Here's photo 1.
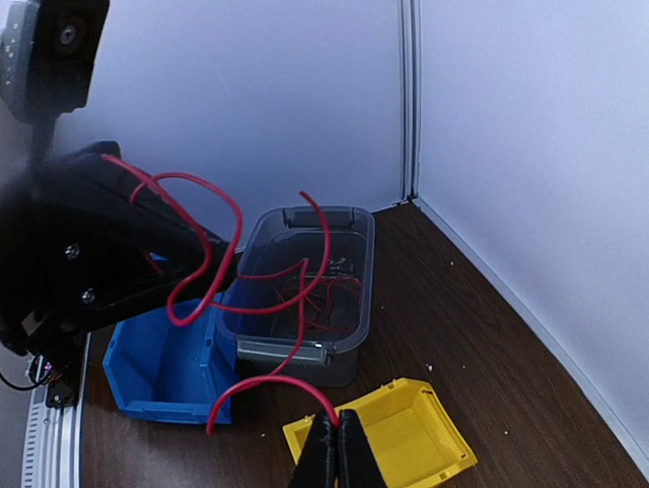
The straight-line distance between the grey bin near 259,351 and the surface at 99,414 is 32.4 centimetres.
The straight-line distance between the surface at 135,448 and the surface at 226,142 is 52.1 centimetres.
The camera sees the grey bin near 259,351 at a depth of 33.0 centimetres.
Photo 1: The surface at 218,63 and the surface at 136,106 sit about 15.7 centimetres from each other.
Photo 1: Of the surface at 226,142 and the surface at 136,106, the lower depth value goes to the surface at 136,106.
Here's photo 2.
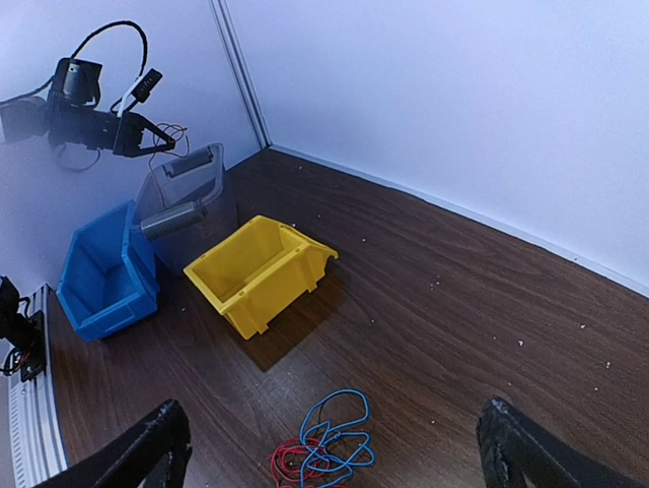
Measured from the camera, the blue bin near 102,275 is 60.2 centimetres away.
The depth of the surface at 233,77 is 83.2 centimetres.
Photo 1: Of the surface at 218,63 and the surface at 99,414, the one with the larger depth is the surface at 218,63.
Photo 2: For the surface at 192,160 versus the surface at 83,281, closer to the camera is the surface at 83,281.
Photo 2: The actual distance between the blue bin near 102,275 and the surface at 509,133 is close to 77.3 centimetres.
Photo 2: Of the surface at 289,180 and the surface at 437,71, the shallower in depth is the surface at 437,71.
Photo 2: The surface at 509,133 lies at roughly 41.3 centimetres from the camera.
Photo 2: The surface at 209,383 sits 39.0 centimetres from the camera.
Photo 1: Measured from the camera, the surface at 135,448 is 35.9 centimetres away.
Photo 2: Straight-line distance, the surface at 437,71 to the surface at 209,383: 52.6 centimetres.
